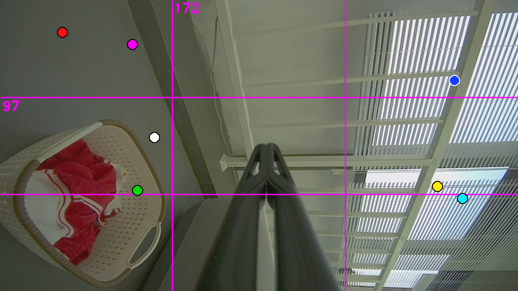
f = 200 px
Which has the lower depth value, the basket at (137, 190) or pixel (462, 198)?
basket at (137, 190)
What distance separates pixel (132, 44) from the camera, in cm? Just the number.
58.4
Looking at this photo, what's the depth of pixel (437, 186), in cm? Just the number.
106.9
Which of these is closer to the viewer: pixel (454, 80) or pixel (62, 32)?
pixel (62, 32)
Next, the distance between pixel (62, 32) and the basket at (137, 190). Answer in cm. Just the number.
38.9
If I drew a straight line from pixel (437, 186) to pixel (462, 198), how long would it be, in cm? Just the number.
19.1
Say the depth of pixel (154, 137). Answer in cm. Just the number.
66.8
